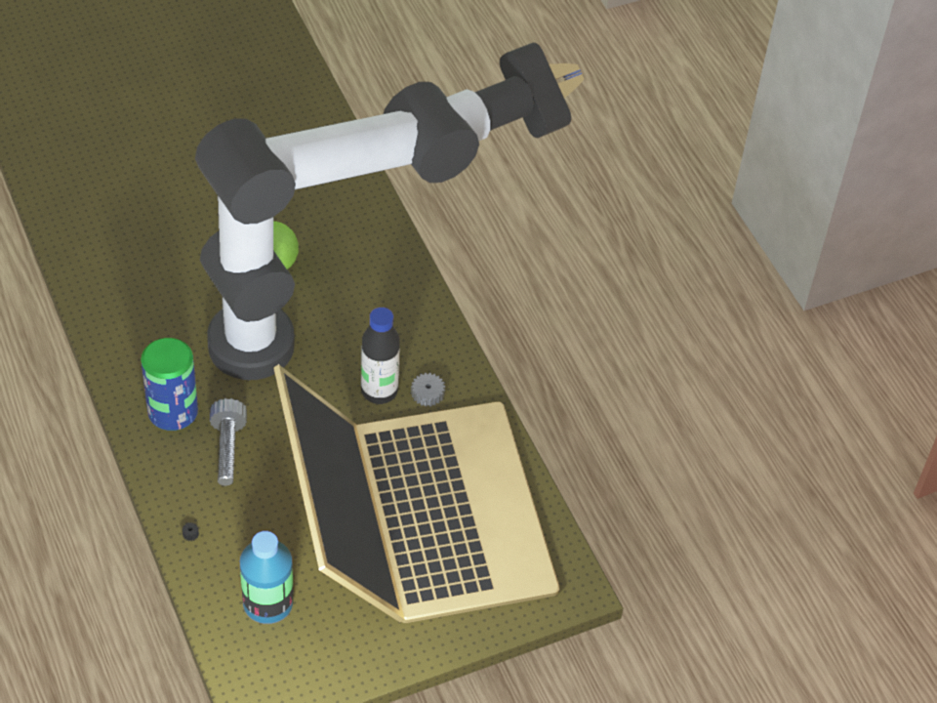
The bottle @ (380,358) lies at a distance from the bolt @ (227,424) of about 0.2 m.
The camera is separated from the bottle @ (380,358) by 2.6 m.
The vector from the gear @ (190,531) to point (262,153) has a length of 0.5 m.
Relative to the camera, the bolt @ (227,424) sits at a depth of 2.6 m.
The camera is separated from the gear @ (190,531) by 2.5 m.
The distance between the lens and point (374,162) is 2.5 m.
